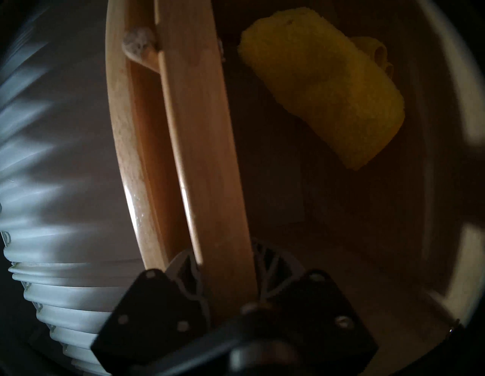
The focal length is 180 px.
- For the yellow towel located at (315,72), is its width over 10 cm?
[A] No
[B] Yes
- A
